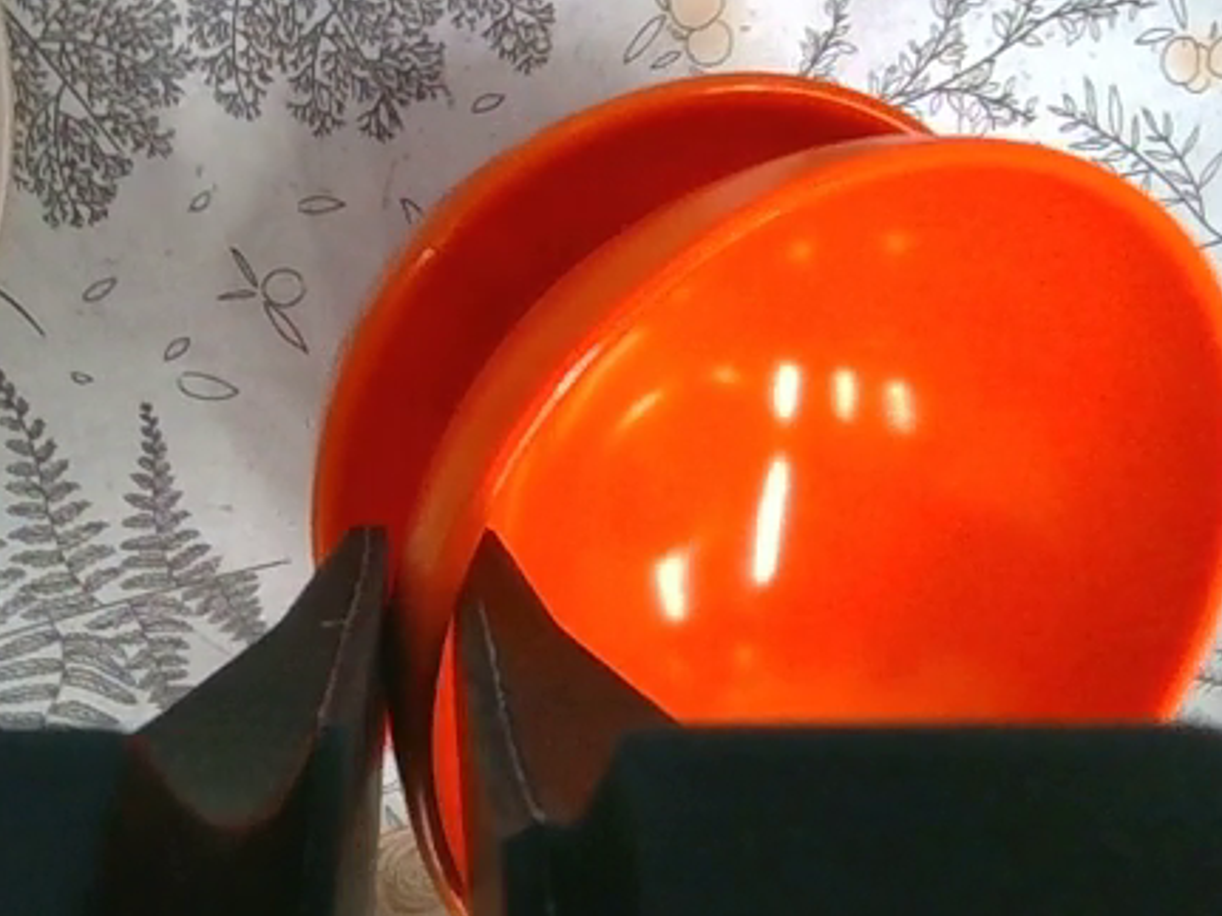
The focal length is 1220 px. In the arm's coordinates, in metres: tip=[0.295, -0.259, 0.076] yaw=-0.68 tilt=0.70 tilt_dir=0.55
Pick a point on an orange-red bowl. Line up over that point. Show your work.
Orange-red bowl: at (883, 429)
Spot straight below the gripper: (329, 414)
Error right in the picture ~ 0.068 m
Error up in the picture ~ 0.008 m
Picture right, in the arm's axes = (cos(yaw), sin(yaw)) = (cos(-0.68), sin(-0.68)) = (0.778, -0.629)
Picture up, in the arm's axes = (-sin(yaw), cos(yaw)) = (0.629, 0.778)
Move = error right * picture right + error up * picture up = 0.068 * (0.778, -0.629) + 0.008 * (0.629, 0.778) = (0.058, -0.037) m
Target = tip + move = (0.295, -0.259) + (0.058, -0.037) = (0.353, -0.296) m
Distance to move = sqrt(0.058**2 + (-0.037)**2) = 0.069 m
Lined up before the move (within 0.02 m)? 0.069 >= 0.02, so no
